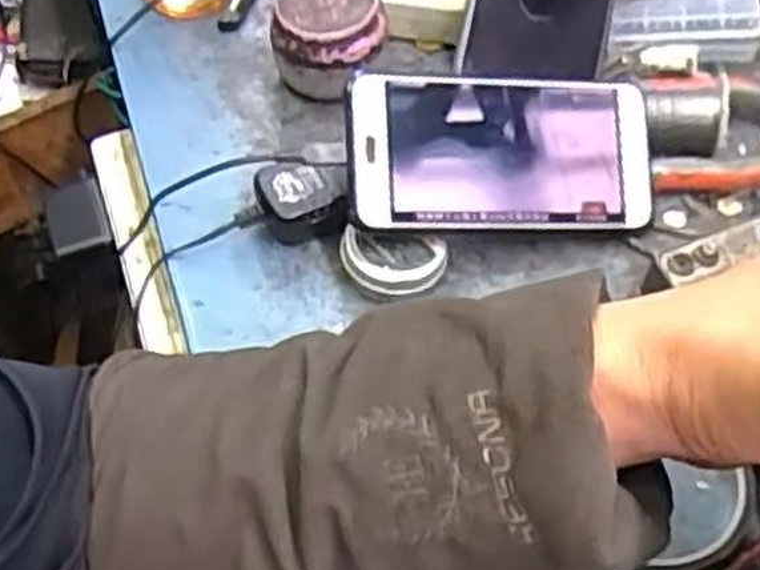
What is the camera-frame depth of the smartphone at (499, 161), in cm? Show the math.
Opposite edges: (346, 151), (650, 161)
Physical size across the view: about 14.8 cm
Apparent size = sqrt((650 - 346)^2 + (161 - 151)^2) = 304 px
Focal length: about 1000 px
Depth = focal length * physical size / apparent size = 1000 * 14.8 / 304 = 48.7 cm
